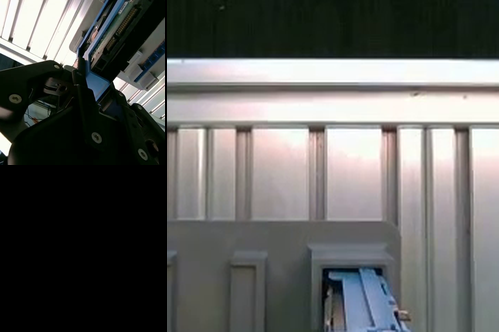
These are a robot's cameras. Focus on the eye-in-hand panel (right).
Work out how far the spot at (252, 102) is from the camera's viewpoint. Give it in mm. ~305 mm
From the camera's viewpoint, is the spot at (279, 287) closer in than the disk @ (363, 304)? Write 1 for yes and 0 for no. 0
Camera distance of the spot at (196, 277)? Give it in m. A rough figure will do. ~0.29 m
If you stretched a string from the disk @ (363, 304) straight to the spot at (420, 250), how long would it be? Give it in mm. ~110 mm
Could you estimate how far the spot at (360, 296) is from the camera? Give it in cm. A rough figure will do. ~21 cm
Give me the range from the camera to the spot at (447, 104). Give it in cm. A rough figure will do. ~31 cm
